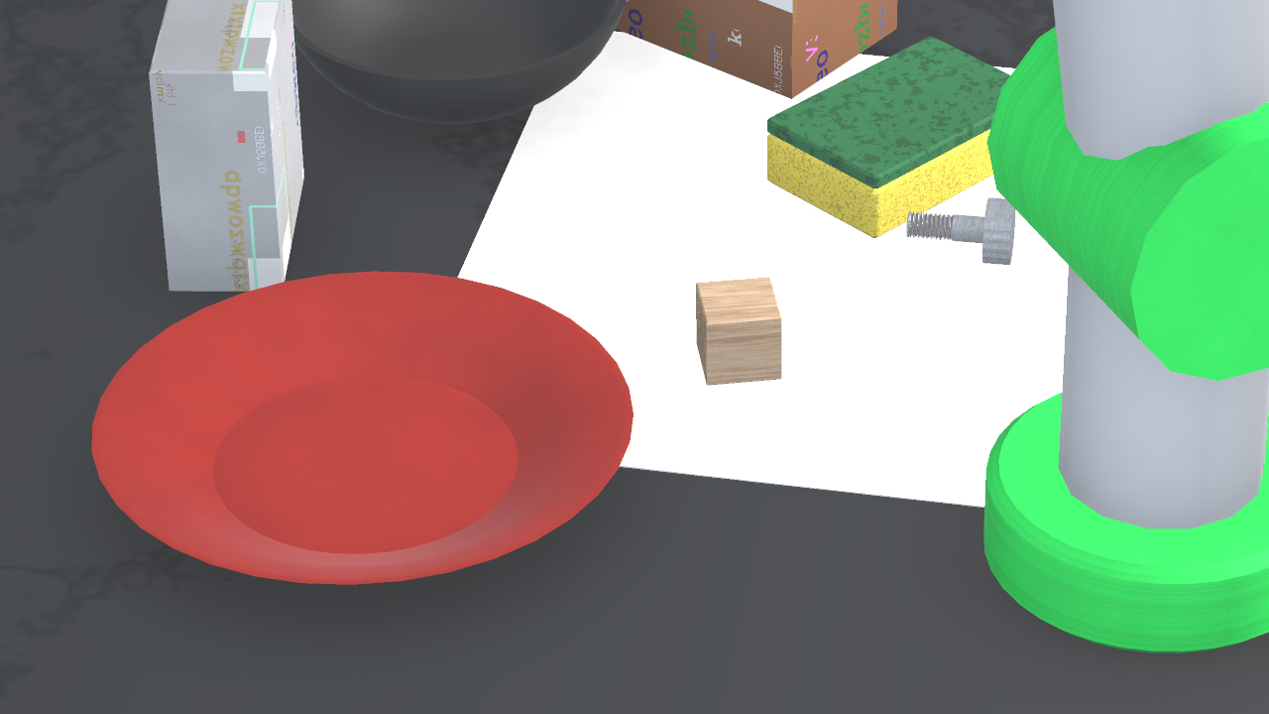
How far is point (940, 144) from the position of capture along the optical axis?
1556 millimetres

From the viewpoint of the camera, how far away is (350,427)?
1453 millimetres

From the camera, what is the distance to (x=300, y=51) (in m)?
1.62

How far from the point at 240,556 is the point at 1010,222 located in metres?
0.33

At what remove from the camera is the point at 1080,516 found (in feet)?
4.44

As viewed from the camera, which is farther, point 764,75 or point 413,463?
point 764,75

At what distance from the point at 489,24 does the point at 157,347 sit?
0.27 metres

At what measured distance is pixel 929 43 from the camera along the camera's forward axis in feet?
5.30

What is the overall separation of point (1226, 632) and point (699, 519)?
0.607 feet

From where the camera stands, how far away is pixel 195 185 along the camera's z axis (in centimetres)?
150.7

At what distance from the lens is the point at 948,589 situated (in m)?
1.38

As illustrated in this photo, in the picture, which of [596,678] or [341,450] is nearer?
[596,678]

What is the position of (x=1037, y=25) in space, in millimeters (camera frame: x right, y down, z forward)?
(162, -133, 1684)

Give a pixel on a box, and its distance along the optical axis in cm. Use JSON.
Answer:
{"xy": [227, 142], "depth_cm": 149.6}

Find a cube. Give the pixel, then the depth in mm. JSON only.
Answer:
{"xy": [739, 330], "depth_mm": 1466}

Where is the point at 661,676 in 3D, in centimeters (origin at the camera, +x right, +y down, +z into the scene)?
(0.9, 10.2, 134.4)

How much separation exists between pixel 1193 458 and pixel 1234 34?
0.15 m

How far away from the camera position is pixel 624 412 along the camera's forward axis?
142.7cm

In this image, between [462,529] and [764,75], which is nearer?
[462,529]
